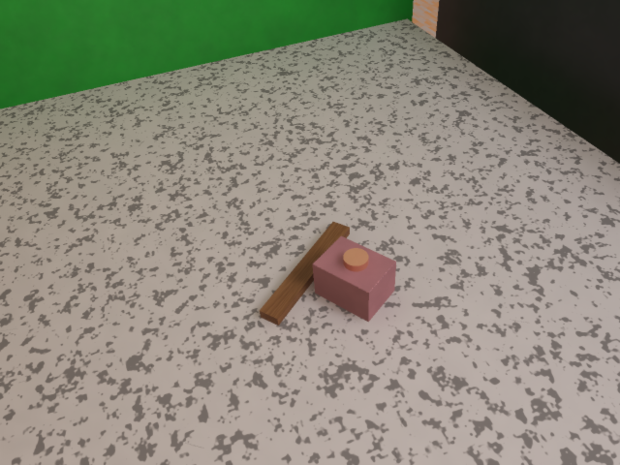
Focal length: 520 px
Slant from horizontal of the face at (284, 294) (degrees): 0
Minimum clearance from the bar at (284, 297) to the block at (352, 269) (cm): 1
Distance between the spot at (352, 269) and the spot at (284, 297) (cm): 8
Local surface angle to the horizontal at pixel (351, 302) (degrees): 90
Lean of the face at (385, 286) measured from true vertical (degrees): 0
